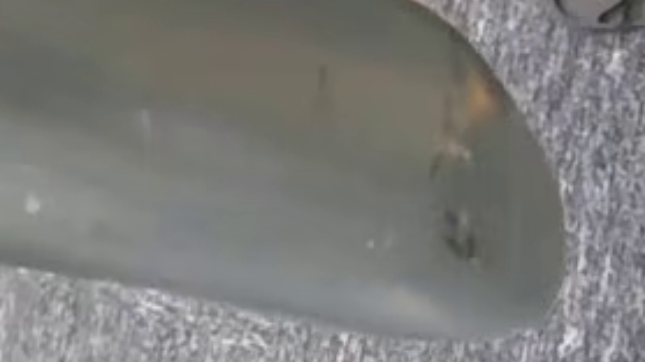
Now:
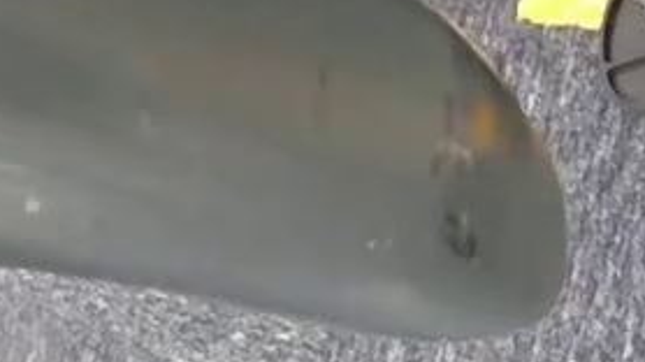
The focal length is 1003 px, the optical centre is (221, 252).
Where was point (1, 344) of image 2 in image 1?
out of view
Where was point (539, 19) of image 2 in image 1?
out of view
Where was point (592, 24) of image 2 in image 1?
out of view
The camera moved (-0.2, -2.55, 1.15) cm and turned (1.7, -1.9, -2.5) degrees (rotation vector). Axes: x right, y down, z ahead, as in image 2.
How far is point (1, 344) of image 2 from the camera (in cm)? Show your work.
Same point in image 1: out of view, so can't triangulate
Depth ≈ 108.1 cm
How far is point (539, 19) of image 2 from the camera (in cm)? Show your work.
Same point in image 1: out of view, so can't triangulate
Depth ≈ 67.5 cm
